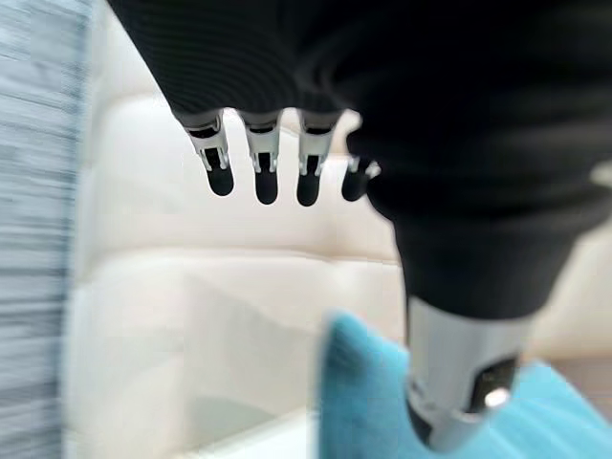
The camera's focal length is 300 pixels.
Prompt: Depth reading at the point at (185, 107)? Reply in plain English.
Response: I'd say 9.0 cm.

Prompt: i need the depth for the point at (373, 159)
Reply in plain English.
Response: I'd say 6.6 cm.

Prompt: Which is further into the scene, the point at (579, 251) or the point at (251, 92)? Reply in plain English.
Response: The point at (579, 251) is the farther one.

